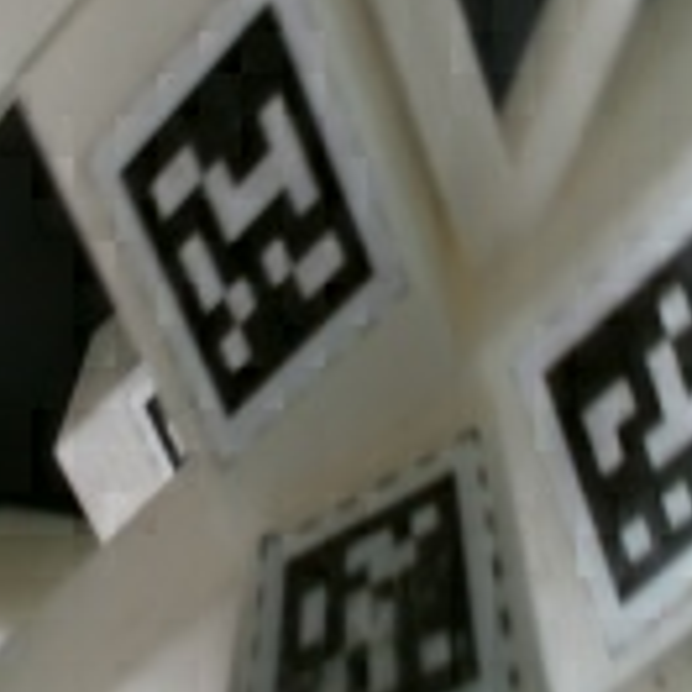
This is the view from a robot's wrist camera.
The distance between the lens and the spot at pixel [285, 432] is 0.09 meters.
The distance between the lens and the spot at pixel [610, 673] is 0.10 meters.
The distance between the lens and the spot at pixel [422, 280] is 0.09 meters.
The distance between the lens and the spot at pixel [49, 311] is 0.20 meters.
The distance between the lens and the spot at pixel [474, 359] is 0.09 meters.
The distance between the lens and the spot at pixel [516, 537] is 0.08 meters.
